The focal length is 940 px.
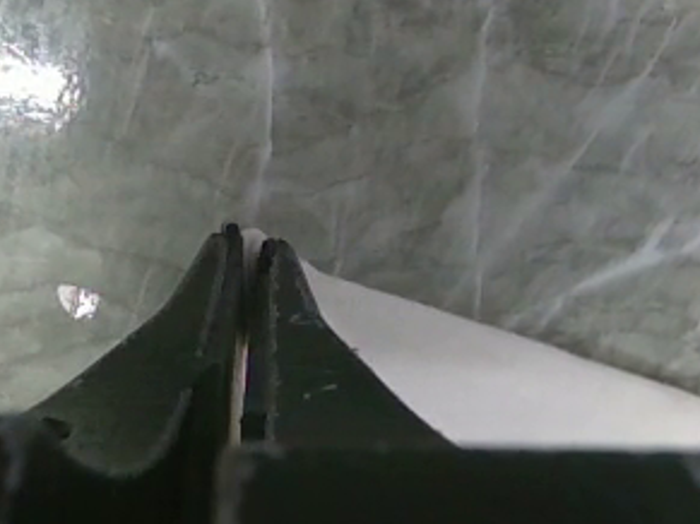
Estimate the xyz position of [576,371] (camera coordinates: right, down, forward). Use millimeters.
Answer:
(40, 19, 175)

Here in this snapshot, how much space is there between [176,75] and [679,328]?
100 mm

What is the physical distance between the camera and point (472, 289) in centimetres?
16.3

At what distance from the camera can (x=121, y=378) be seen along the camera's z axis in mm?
90

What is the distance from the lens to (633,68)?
0.476 ft

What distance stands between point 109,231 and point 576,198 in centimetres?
7.6

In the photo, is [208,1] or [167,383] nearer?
[167,383]

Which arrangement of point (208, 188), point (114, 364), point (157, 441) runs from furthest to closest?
1. point (208, 188)
2. point (114, 364)
3. point (157, 441)

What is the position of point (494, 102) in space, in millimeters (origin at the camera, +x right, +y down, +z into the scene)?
(22, -25, 145)

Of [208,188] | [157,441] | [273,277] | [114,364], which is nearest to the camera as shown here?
[157,441]

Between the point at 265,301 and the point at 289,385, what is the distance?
0.029 meters

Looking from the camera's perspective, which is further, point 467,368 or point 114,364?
point 467,368

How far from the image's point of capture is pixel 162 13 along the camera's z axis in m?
0.131

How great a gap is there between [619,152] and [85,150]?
8.4cm

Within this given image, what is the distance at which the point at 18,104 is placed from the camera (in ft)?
0.445

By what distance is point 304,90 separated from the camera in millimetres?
140

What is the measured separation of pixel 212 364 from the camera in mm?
96

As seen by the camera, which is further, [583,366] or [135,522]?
[583,366]

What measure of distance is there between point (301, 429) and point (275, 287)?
0.042 metres

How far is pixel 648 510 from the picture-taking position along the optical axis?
0.034m

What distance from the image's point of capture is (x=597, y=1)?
13.9 cm

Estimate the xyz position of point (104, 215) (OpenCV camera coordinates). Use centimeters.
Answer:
(-3.9, -0.7, 14.7)
